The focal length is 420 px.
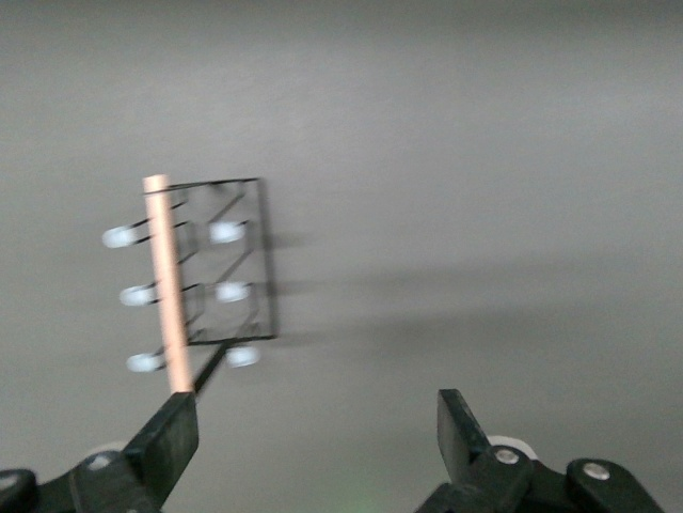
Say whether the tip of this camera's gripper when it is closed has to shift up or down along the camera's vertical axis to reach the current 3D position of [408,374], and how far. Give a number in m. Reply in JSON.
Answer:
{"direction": "down", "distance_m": 0.103}

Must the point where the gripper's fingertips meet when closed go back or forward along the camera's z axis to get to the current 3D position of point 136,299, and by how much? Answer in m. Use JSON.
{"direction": "forward", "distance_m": 0.261}

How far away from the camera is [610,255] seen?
0.572 meters

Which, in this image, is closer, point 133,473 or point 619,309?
point 133,473

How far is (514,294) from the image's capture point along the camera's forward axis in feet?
1.906

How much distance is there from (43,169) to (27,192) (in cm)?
4.0

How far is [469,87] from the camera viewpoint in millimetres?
528

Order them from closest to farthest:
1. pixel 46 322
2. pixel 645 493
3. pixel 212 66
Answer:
pixel 645 493
pixel 212 66
pixel 46 322

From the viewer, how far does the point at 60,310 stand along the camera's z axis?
58.3 centimetres

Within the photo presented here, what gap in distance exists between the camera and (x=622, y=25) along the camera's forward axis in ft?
1.688

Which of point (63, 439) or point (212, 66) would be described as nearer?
point (212, 66)

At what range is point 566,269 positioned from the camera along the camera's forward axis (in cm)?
57.5

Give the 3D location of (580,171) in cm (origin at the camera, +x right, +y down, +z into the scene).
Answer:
(31.5, -12.0, 54.9)

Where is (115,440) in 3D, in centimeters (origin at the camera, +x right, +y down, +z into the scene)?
(-34.7, 27.2, 62.1)

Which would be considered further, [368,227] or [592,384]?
[592,384]

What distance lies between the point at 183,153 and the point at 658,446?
817 millimetres

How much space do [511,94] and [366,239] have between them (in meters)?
0.265

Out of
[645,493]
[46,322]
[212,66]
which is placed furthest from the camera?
[46,322]

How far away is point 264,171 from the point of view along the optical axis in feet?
1.795

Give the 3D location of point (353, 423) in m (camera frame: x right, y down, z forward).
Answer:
(0.013, 0.244, 0.619)

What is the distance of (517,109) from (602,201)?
173 mm

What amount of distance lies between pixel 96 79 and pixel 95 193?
0.145m

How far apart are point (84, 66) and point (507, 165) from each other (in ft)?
1.837

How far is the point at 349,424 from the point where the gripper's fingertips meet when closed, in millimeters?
491

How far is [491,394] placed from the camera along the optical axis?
24.03 inches

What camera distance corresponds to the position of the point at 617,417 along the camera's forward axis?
2.027 feet

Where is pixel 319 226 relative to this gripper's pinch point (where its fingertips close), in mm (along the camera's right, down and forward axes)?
(-24, -110, 397)
